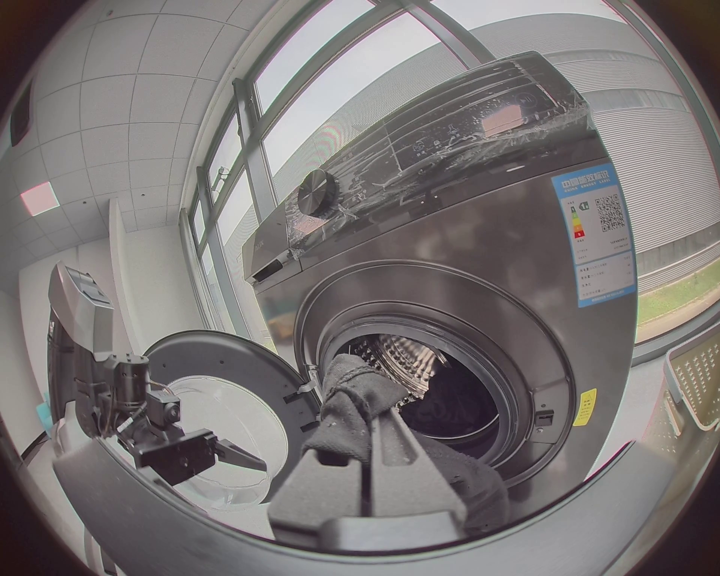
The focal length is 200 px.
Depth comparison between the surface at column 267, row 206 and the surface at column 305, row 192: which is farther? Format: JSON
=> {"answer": "surface at column 267, row 206"}
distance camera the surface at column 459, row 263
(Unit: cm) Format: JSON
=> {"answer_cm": 16.7}
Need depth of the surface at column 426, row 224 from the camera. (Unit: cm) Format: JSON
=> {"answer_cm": 17.3}
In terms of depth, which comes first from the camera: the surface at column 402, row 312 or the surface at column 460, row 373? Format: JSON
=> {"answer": "surface at column 402, row 312"}
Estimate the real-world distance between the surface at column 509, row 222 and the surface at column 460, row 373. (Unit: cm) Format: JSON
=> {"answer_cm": 40.6}
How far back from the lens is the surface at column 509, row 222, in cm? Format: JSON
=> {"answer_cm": 13.3}
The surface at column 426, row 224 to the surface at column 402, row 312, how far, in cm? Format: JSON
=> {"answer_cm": 10.3}
